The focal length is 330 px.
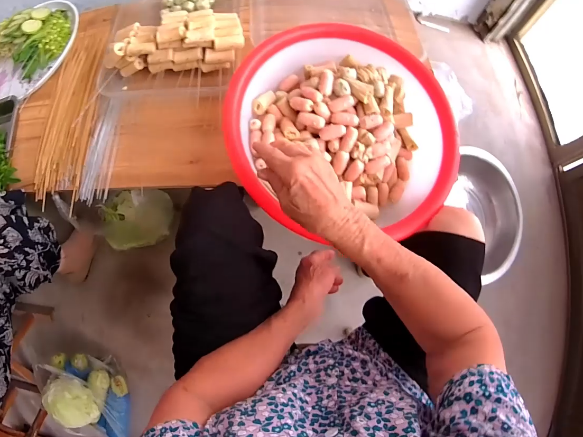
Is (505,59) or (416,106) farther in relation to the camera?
(505,59)

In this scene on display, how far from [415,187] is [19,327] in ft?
3.769

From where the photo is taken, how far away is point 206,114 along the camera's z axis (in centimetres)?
57.1

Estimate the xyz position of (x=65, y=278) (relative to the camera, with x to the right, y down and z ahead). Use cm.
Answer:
(-65.6, 19.0, 77.6)

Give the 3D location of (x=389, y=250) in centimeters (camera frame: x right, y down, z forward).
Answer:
(10.4, 3.4, 33.2)

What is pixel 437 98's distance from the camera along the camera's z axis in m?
0.475

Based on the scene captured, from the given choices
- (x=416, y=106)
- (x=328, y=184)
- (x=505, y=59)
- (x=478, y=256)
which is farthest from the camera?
(x=505, y=59)

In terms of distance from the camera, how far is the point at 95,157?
0.538 m

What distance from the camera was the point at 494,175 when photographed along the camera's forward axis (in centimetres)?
80.9

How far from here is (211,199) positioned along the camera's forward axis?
0.385 m

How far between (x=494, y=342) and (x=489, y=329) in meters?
0.016

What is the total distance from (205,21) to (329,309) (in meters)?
0.757

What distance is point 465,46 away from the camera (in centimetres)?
102.7

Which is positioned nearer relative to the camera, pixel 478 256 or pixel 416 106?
pixel 478 256

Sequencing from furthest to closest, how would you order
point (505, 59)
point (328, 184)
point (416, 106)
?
1. point (505, 59)
2. point (416, 106)
3. point (328, 184)

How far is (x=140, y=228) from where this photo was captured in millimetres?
755

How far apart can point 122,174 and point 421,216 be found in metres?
0.515

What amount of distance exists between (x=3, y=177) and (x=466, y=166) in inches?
44.37

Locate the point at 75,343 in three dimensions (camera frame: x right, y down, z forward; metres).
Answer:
(-0.612, 0.382, 0.744)

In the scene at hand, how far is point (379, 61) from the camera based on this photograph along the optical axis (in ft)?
1.787

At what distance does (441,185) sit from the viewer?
46.2 cm

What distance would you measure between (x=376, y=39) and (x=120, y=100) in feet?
1.639
